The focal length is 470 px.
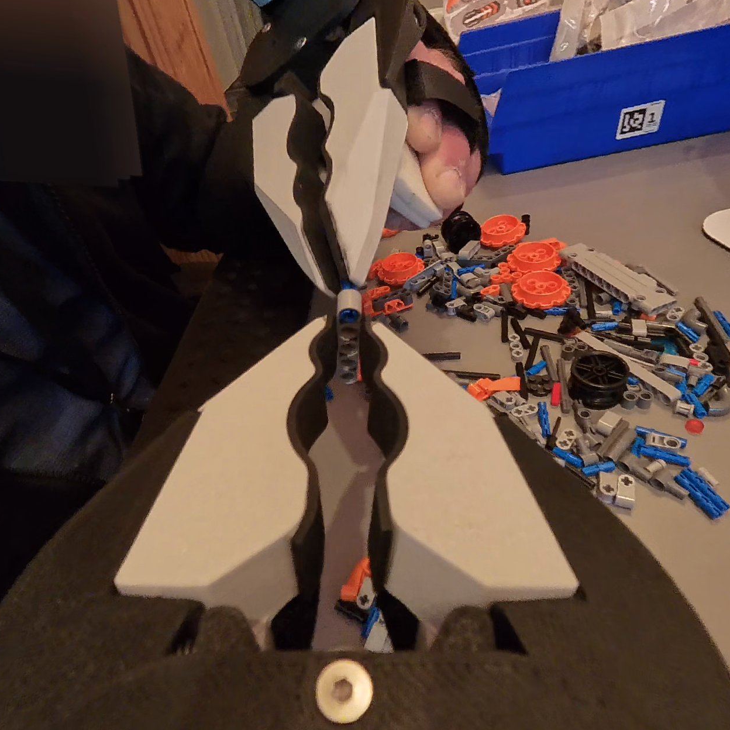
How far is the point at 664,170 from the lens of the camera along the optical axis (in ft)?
1.533

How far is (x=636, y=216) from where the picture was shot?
1.380ft

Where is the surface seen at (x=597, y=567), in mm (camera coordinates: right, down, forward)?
(32, 28, 67)

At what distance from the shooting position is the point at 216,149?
0.426 metres

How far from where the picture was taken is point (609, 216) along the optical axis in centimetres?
42.8

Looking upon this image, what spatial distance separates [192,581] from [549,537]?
0.052 meters

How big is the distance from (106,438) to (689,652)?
314mm

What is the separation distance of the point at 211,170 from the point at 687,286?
0.395 metres

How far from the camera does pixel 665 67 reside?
17.65 inches

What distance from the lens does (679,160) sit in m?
0.476

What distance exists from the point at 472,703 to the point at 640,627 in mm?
26

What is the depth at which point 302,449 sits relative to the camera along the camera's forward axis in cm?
9.3

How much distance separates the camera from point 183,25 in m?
0.663

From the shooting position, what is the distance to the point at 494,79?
619 mm

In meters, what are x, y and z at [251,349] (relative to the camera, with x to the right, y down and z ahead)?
(-0.084, -0.011, 0.342)

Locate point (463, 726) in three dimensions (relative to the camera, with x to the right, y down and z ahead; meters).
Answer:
(0.010, 0.036, 0.047)
